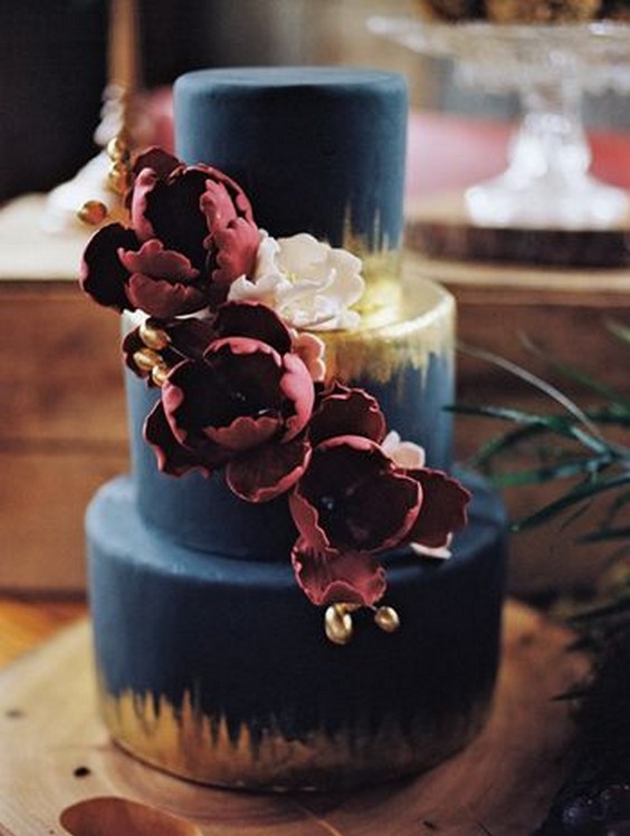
**What is the true length of the top cake tier seen at (304, 147), not its size in pixels?
A) 0.43 metres B) 0.25 metres C) 0.15 metres**
C

**Grasp planning: width of the navy blue fondant cake seen at (288, 453)?
A) 0.22 metres B) 0.12 metres**
A

**How long do you think the cascading floral arrangement seen at (265, 376) is?
A) 0.19 metres B) 0.30 metres**
B

